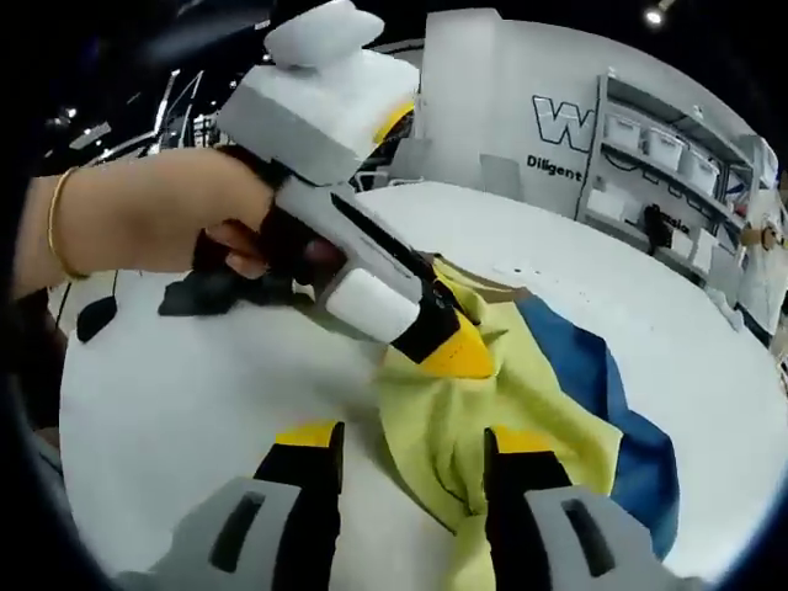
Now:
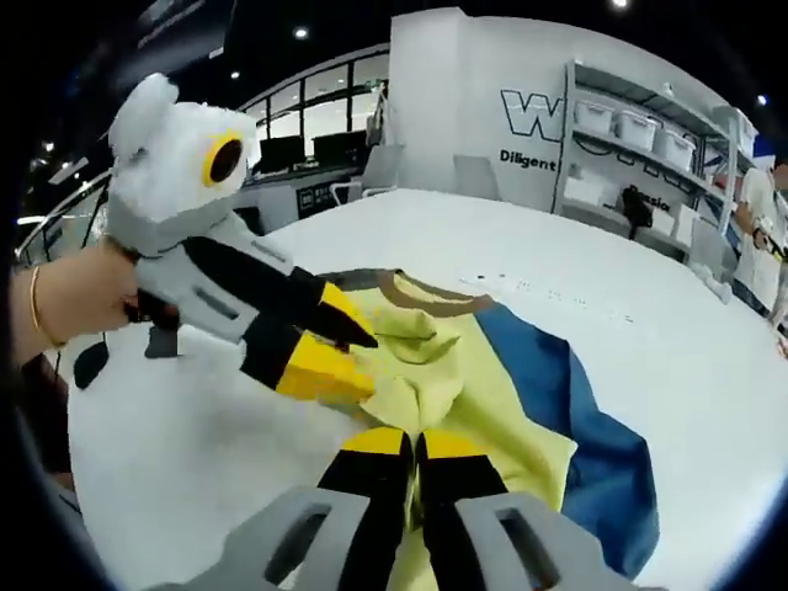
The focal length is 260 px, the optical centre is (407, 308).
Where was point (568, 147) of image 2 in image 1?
[595, 159]
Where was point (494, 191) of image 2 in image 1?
[519, 194]
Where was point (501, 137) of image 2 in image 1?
[530, 142]
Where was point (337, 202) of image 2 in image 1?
[361, 189]
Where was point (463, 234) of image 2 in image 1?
[496, 229]
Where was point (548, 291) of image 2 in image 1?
[580, 292]
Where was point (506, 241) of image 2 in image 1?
[538, 241]
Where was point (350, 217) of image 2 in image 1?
[383, 201]
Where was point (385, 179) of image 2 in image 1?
[412, 171]
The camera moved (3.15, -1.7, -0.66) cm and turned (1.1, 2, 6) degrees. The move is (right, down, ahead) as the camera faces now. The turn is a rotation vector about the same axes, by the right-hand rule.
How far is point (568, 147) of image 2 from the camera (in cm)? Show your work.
In image 1: (595, 159)
Lens distortion: too large to triangulate
Estimated depth ≈ 124.1 cm
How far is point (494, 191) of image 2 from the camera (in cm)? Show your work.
In image 1: (519, 194)
Lens distortion: too large to triangulate
Estimated depth ≈ 174.8 cm
